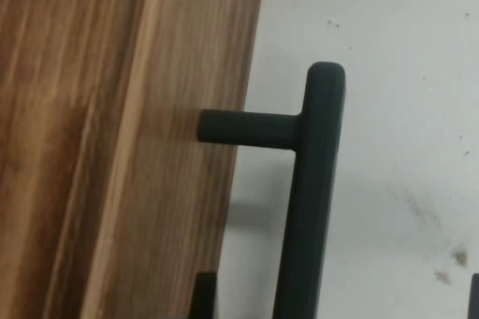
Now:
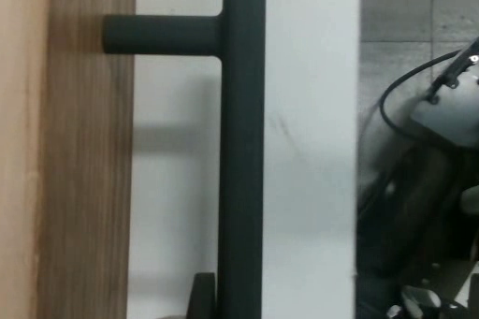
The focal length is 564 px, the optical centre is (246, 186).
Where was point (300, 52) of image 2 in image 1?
out of view
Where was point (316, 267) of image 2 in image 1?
out of view
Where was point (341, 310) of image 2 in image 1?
out of view
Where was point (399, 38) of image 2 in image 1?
out of view
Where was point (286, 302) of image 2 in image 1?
out of view
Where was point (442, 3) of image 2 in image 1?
out of view
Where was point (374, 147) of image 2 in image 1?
out of view
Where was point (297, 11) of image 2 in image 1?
out of view
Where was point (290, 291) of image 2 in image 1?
out of view
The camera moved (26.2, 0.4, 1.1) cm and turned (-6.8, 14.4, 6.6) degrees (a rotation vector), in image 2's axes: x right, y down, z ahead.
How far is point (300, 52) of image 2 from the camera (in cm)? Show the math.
Same point in image 1: out of view, so can't triangulate
Depth ~ 26.9 cm
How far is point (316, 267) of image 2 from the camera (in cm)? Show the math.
Same point in image 1: out of view, so can't triangulate
Depth ~ 26.1 cm
